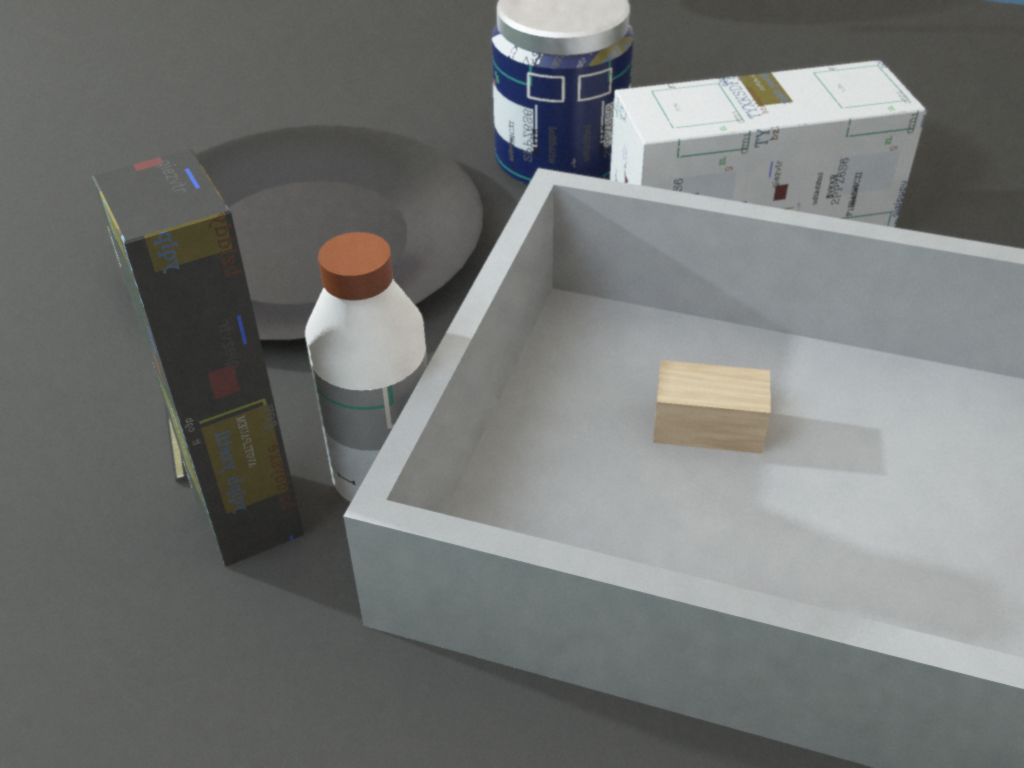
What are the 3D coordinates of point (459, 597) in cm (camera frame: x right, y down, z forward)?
(-2.1, 8.6, 45.2)

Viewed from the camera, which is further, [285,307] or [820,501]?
[285,307]

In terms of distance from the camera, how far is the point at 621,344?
618mm

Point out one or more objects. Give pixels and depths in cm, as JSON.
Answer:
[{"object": "box", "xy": [203, 347], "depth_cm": 43.1}]

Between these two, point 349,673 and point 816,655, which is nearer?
point 816,655

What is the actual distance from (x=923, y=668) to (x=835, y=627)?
3.2 cm

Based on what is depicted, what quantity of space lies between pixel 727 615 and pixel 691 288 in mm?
259

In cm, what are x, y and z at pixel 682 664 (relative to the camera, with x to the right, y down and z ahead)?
(6.6, 10.9, 43.4)

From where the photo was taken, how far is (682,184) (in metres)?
0.626

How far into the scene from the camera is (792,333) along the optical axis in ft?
2.040

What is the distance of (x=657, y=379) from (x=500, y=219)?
175 mm

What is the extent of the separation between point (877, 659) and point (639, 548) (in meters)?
0.142

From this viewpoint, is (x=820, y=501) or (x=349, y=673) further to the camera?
(x=820, y=501)

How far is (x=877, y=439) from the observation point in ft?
1.848

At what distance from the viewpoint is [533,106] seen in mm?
687

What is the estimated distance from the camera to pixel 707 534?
52.1 cm

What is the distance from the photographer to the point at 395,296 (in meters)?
0.477

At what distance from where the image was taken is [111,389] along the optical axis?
1.976ft
